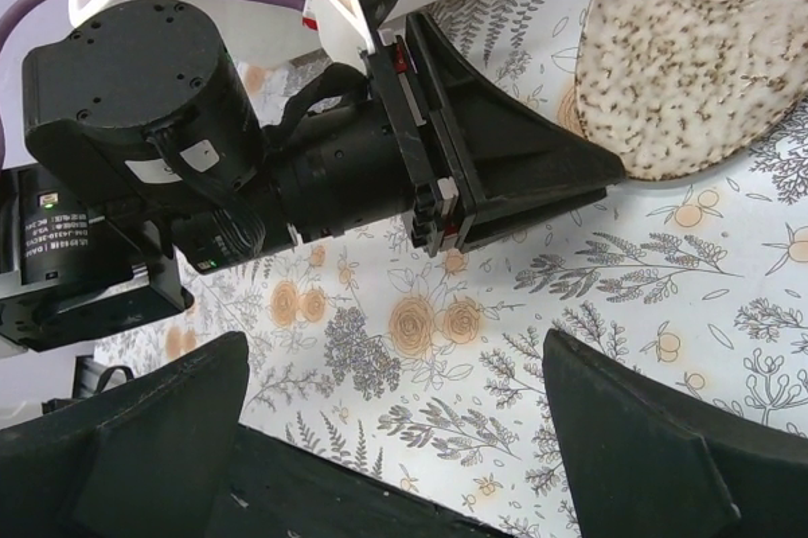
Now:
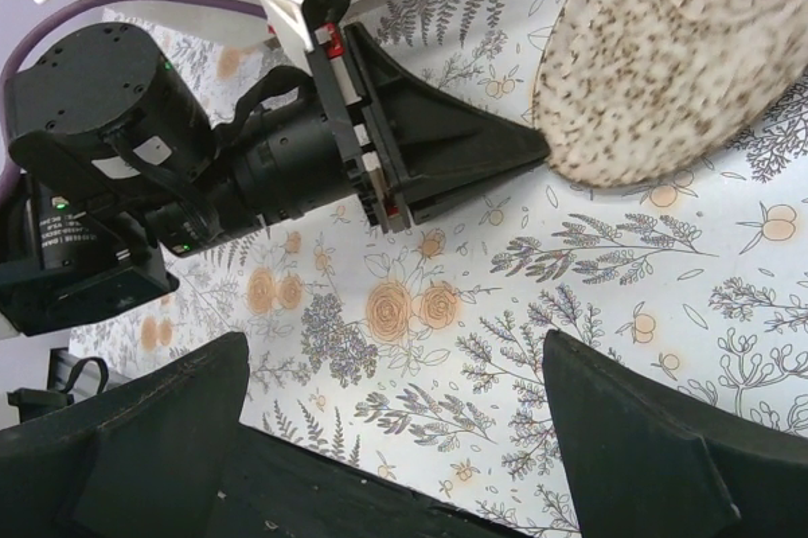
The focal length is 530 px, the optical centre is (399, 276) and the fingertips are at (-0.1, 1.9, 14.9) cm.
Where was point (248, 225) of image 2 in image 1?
[285, 242]
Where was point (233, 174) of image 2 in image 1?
[276, 183]
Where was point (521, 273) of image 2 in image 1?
[545, 290]
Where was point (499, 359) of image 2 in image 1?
[522, 375]
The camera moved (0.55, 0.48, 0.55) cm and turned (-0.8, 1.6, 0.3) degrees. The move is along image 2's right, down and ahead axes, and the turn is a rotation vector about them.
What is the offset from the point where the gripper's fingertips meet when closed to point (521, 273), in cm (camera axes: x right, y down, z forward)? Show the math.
In image 1: (545, 290)
Lens distortion: small
Corrected for the turn = (545, 290) rotated by (0.8, -1.6, -0.3) degrees = (529, 282)
Parallax in y = 282 - 273 = 9 px, too small to triangulate
Depth: about 28.8 cm
Right of the camera = (x - centre x) * depth / focal length = (521 - 399) * 28.8 / 530 = 6.6 cm
Down from the camera = (y - centre y) * depth / focal length = (273 - 276) * 28.8 / 530 = -0.2 cm
Offset = (right, down, depth) - fingertips = (6.6, -0.2, 28.8) - (-0.1, 1.9, 14.9) = (6.7, -2.1, 13.9) cm
Would closing now pinch that exact spot? no
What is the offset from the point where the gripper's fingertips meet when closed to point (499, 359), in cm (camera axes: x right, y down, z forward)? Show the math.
In image 1: (522, 375)
Lens distortion: small
Corrected for the turn = (522, 375) rotated by (0.8, -1.6, -0.3) degrees = (507, 366)
Parallax in x = 507 - 499 = 8 px, too small to triangulate
Depth: about 29.3 cm
Right of the camera = (x - centre x) * depth / focal length = (499 - 399) * 29.3 / 530 = 5.5 cm
Down from the camera = (y - centre y) * depth / focal length = (359 - 276) * 29.3 / 530 = 4.6 cm
Offset = (right, down, depth) - fingertips = (5.5, 4.6, 29.3) - (-0.1, 1.9, 14.9) = (5.6, 2.7, 14.4) cm
Would closing now pinch that exact spot? no
